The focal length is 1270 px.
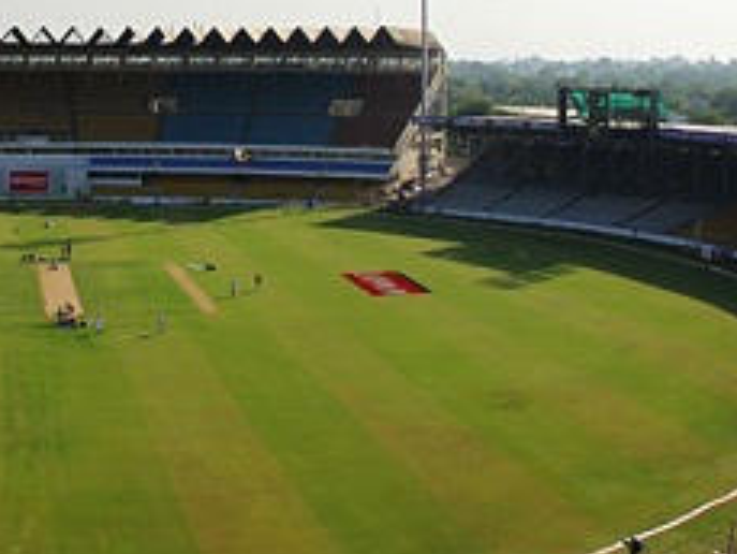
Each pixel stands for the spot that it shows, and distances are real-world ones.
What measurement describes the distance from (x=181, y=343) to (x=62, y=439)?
32.5 feet

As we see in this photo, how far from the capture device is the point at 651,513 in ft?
82.8

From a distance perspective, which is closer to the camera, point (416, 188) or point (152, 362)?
point (152, 362)

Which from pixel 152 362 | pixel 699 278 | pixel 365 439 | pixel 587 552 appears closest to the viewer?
pixel 587 552

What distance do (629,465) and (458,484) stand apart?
3.97 meters

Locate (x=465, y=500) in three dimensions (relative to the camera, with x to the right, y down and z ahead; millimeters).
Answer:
(1703, 4184, 25199)

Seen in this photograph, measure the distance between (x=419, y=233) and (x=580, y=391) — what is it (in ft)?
94.4

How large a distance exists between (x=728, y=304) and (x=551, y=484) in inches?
853

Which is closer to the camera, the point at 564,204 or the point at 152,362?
the point at 152,362

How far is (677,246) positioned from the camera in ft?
195

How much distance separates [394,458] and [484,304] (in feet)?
57.4

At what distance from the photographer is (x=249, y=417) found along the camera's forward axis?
98.2 feet

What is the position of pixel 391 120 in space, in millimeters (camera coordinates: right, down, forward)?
(1279, -9671, 79578)

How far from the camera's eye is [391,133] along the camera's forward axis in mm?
78500

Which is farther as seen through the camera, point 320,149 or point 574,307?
point 320,149

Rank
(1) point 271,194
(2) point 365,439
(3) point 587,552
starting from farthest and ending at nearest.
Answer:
(1) point 271,194
(2) point 365,439
(3) point 587,552

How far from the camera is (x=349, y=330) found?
3973 centimetres

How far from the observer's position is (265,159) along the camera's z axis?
77.4 m

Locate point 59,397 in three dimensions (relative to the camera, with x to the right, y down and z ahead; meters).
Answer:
(-7.52, 2.99, 30.54)

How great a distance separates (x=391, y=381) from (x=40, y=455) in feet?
34.8

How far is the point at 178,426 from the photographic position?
94.5 feet

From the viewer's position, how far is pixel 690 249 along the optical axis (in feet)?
192

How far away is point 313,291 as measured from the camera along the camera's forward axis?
4592 centimetres
